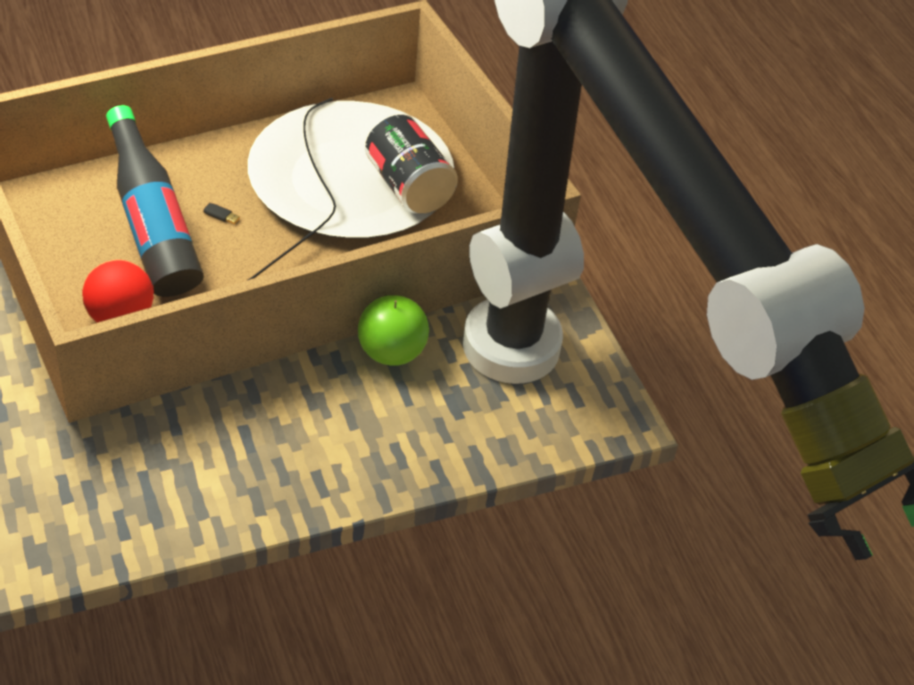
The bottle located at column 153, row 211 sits 1.62 m from the camera.
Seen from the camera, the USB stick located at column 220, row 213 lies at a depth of 1.73 m.
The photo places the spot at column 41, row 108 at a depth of 1.70 m.
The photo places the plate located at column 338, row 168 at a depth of 1.81 m.
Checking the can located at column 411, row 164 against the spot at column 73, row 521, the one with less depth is the spot at column 73, row 521.
